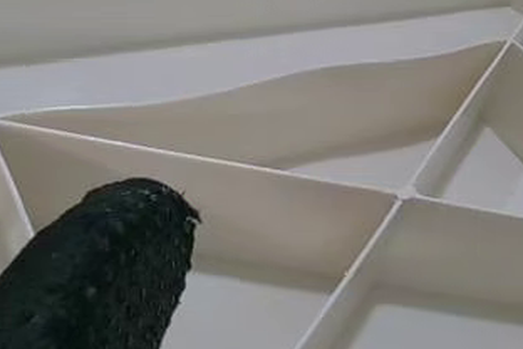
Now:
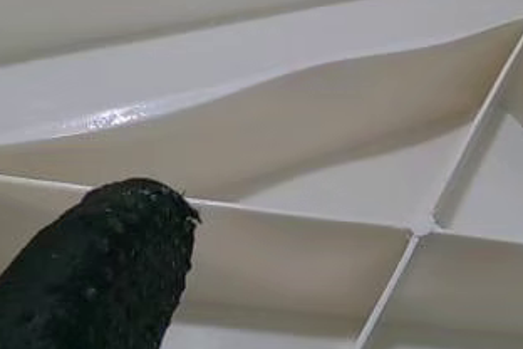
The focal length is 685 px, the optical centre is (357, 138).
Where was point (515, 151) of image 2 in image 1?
[492, 155]
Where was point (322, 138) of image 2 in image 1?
[324, 136]
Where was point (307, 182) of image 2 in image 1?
[310, 172]
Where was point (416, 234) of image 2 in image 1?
[400, 197]
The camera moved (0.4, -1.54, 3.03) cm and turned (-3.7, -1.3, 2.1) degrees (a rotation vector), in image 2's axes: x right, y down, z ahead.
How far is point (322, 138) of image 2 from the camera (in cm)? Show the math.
Same point in image 1: (324, 136)
Lens distortion: small
Corrected for the turn = (324, 136) rotated by (3.7, 1.3, -2.1) degrees = (339, 93)
Shift in y = 93 - 138 = -45 px
Pixels from centre = 93 - 138 = -45 px
Depth = (focal length · move down - pixels from centre · move ahead) / shift = (685 · (-1.54) - (-45) · 3.03) / (-45) = (-1054.9 - (-136.35)) / (-45) = -918.55 / (-45) = 20.4 cm
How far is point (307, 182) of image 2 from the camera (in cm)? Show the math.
Same point in image 1: (310, 172)
Lens distortion: small
Corrected for the turn = (310, 172) rotated by (3.7, 1.3, -2.1) degrees = (326, 129)
Shift in y = 129 - 182 = -53 px
Pixels from centre = 129 - 138 = -9 px
Depth = (focal length · move down - pixels from centre · move ahead) / shift = (685 · (-1.54) - (-9) · 3.03) / (-53) = (-1054.9 - (-27.27)) / (-53) = -1027.63 / (-53) = 19.4 cm
